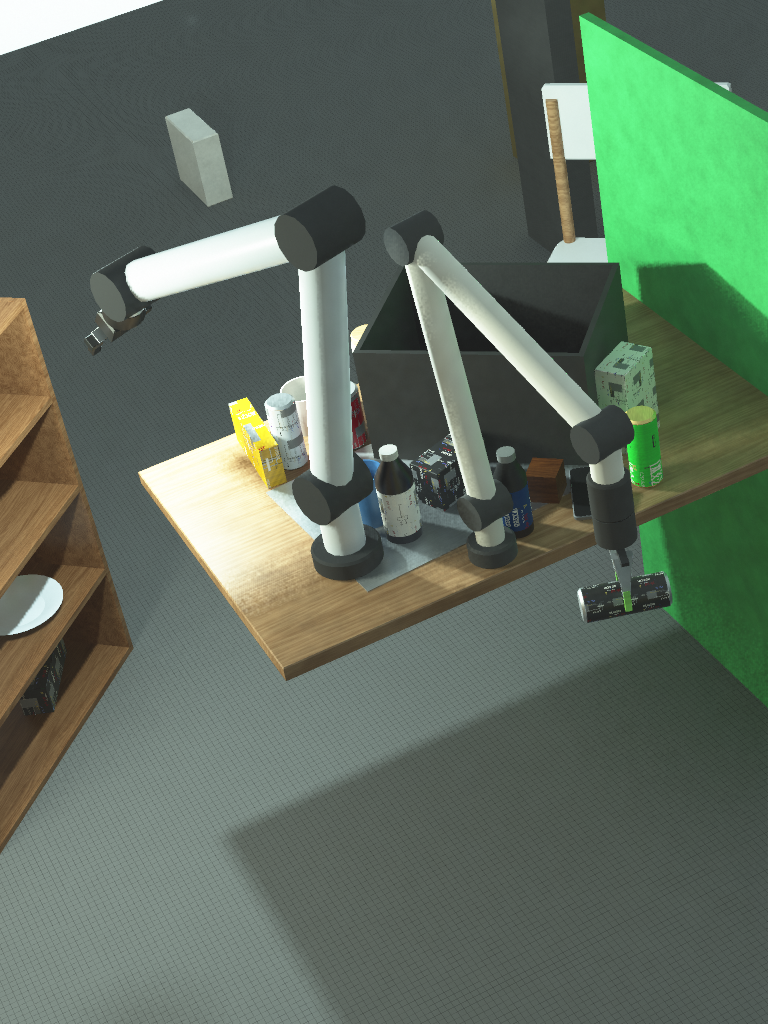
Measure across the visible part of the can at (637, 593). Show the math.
Real span ≈ 13.5 cm
Opposite edges: (580, 606), (670, 587)
Span in pixels = √((670 − 580)² + (606 − 587)²) = 92 px
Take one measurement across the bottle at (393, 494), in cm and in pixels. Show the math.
Real span ≈ 6.0 cm
Opposite edges: (378, 497), (415, 490)
Span in pixels = √((415 − 378)² + (497 − 490)²) = 38 px
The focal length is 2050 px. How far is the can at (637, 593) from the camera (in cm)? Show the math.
Depth = focal length × real span / span in pixels = 2050 × 13.5 / 92 = 300.8 cm
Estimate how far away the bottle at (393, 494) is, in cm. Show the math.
Depth = focal length × real span / span in pixels = 2050 × 6.0 / 38 = 323.7 cm
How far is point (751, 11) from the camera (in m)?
6.738
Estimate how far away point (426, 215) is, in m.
3.028
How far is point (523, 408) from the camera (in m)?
3.438
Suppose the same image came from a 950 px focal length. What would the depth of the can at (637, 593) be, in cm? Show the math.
Depth = focal length × real span / span in pixels = 950 × 13.5 / 92 = 139.4 cm
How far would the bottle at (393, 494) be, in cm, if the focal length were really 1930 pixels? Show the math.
Depth = focal length × real span / span in pixels = 1930 × 6.0 / 38 = 304.7 cm
